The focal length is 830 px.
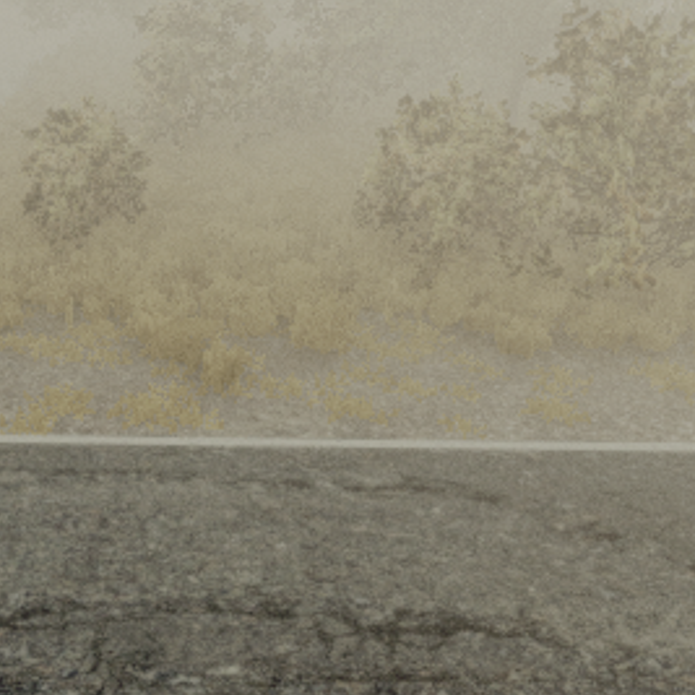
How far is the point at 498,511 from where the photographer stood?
6852 mm

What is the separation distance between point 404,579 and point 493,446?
7.52 feet

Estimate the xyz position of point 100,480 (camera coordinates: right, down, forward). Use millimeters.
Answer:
(-2078, 1115, 6648)

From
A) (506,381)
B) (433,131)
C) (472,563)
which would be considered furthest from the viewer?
(433,131)

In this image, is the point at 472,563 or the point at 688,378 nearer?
the point at 472,563

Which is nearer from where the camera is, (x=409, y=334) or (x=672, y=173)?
(x=409, y=334)

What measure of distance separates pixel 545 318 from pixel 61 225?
22.4 ft

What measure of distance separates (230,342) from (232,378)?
1.05 m

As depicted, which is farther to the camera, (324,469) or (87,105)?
(87,105)

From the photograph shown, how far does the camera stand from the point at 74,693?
4560 mm

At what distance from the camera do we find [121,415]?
8.01 metres

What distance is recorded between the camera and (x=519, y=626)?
5610 millimetres

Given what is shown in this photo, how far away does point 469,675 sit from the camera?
5.14m

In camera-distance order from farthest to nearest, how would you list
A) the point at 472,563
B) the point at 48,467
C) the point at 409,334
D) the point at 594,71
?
the point at 594,71, the point at 409,334, the point at 48,467, the point at 472,563

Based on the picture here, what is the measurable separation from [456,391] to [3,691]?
225 inches

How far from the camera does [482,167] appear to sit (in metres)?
12.1

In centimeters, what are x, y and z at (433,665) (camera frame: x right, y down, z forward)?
(49, 196, 518)

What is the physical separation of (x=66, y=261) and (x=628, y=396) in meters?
8.04

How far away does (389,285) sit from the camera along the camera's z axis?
37.6 feet

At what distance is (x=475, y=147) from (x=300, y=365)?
4667mm

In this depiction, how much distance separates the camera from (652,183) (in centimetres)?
1115

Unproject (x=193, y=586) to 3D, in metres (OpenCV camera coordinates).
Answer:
(-1.07, 1.65, 5.54)

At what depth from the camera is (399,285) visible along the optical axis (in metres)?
11.9
